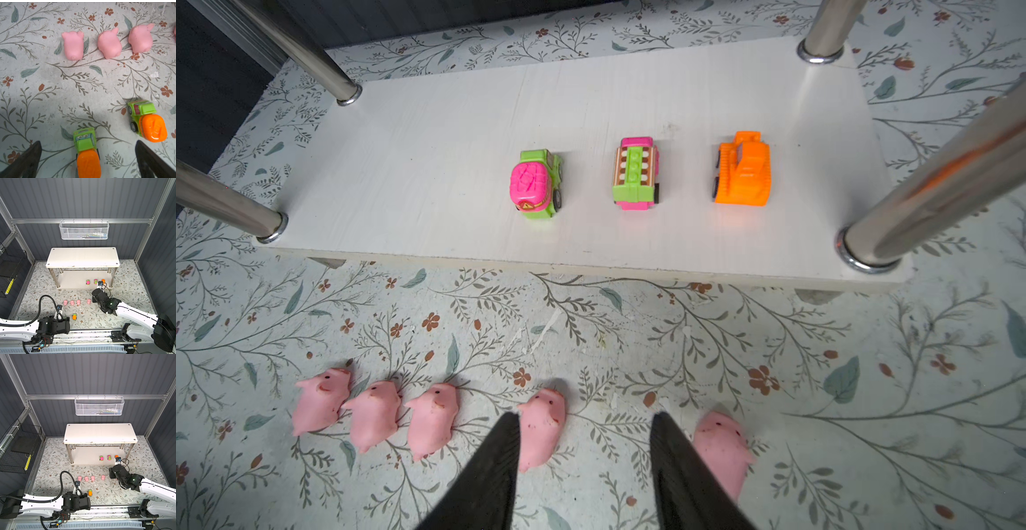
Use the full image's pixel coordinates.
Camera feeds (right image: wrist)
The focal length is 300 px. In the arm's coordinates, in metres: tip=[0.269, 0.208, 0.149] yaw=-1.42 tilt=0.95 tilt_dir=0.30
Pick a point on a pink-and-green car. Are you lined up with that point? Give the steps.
Pink-and-green car: at (537, 188)
Where the gripper would land if lowered vertically: (622, 422)
Gap right in the image ≈ -0.036 m
Gap up in the image ≈ 0.126 m
Image right, in the arm's axes = (cos(yaw), sin(yaw)) = (cos(-1.42), sin(-1.42)) = (0.150, -0.989)
Image up, in the arm's axes = (-sin(yaw), cos(yaw)) = (0.989, 0.150)
Move = gap right * image right + gap up * image up = -0.036 * (0.150, -0.989) + 0.126 * (0.989, 0.150) = (0.119, 0.055) m
New position = tip + move = (0.269, 0.208) + (0.119, 0.055) = (0.388, 0.263) m
Distance to move = sqrt(0.119^2 + 0.055^2) = 0.131 m
Lined up (within 0.02 m)? 0.131 >= 0.02, so no
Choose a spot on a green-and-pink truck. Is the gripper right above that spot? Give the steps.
Green-and-pink truck: at (635, 173)
Where the gripper would land if lowered vertically: (622, 422)
Gap right in the image ≈ 0.025 m
Gap up in the image ≈ 0.125 m
Image right, in the arm's axes = (cos(yaw), sin(yaw)) = (cos(-1.42), sin(-1.42)) = (0.150, -0.989)
Image up, in the arm's axes = (-sin(yaw), cos(yaw)) = (0.989, 0.150)
Move = gap right * image right + gap up * image up = 0.025 * (0.150, -0.989) + 0.125 * (0.989, 0.150) = (0.127, -0.006) m
New position = tip + move = (0.269, 0.208) + (0.127, -0.006) = (0.396, 0.202) m
Distance to move = sqrt(0.127^2 + (-0.006)^2) = 0.127 m
Lined up (within 0.02 m)? 0.127 >= 0.02, so no
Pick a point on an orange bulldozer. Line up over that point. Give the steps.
Orange bulldozer: at (743, 170)
Where the gripper would land if lowered vertically: (622, 422)
Gap right in the image ≈ 0.086 m
Gap up in the image ≈ 0.122 m
Image right, in the arm's axes = (cos(yaw), sin(yaw)) = (cos(-1.42), sin(-1.42)) = (0.150, -0.989)
Image up, in the arm's axes = (-sin(yaw), cos(yaw)) = (0.989, 0.150)
Move = gap right * image right + gap up * image up = 0.086 * (0.150, -0.989) + 0.122 * (0.989, 0.150) = (0.134, -0.067) m
New position = tip + move = (0.269, 0.208) + (0.134, -0.067) = (0.403, 0.141) m
Distance to move = sqrt(0.134^2 + (-0.067)^2) = 0.150 m
Already lined up (within 0.02 m)? 0.150 >= 0.02, so no
